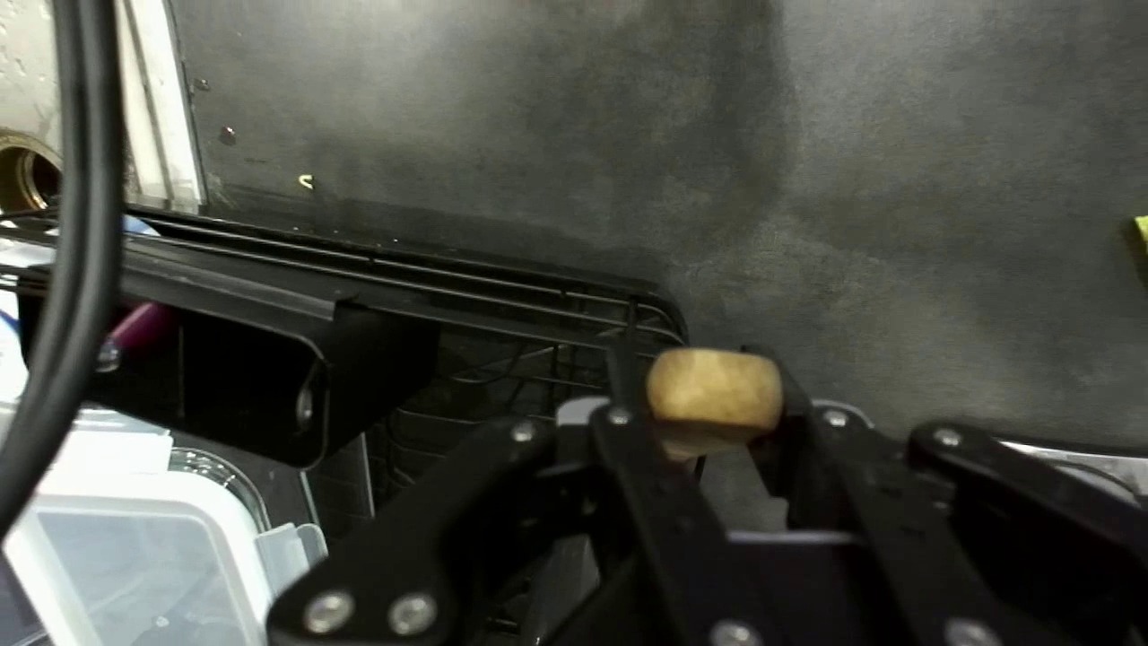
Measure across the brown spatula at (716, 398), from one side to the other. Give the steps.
True size ≈ 2.3 cm
Edge pixels: (705, 348), (728, 449)
Size in pixels = √((728 - 705)² + (449 - 348)²) = 104 px
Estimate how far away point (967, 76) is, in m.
0.320
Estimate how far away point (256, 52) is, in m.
0.369
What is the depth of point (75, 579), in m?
0.320
